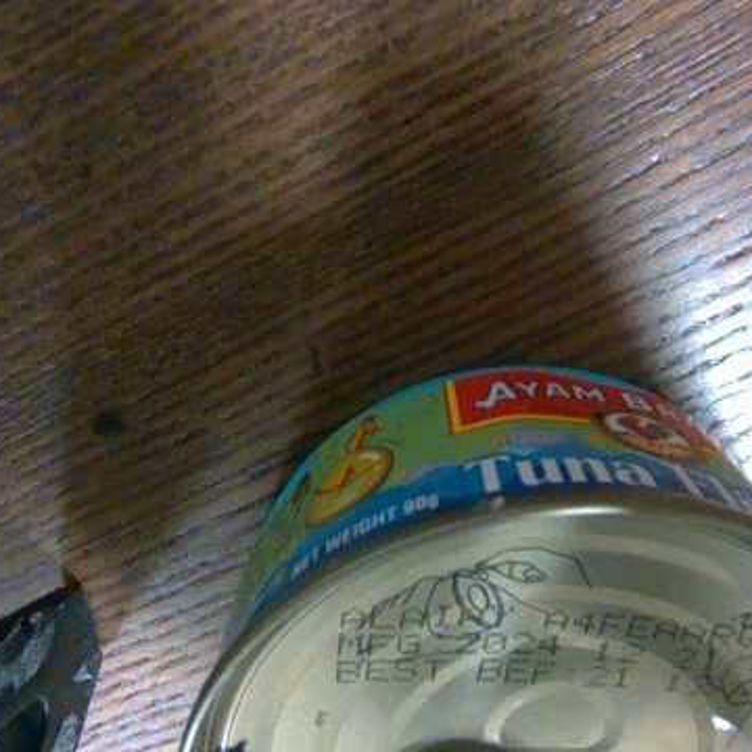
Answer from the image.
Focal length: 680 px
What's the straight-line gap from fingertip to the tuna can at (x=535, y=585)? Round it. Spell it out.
four centimetres

